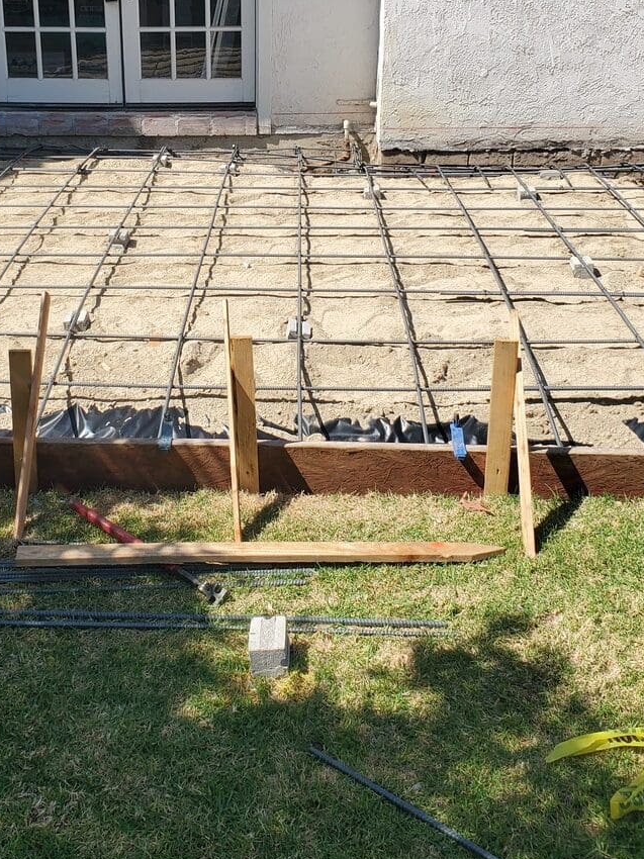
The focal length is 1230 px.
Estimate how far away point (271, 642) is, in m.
3.479
